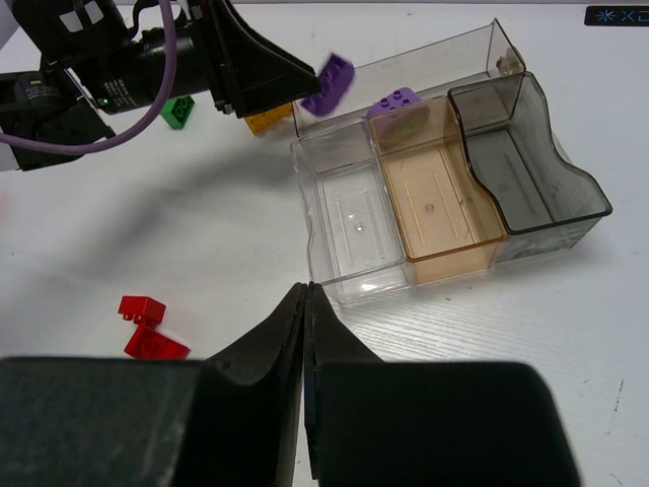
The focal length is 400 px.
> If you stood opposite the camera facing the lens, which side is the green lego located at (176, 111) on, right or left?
right
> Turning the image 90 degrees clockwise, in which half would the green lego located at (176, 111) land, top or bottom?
top
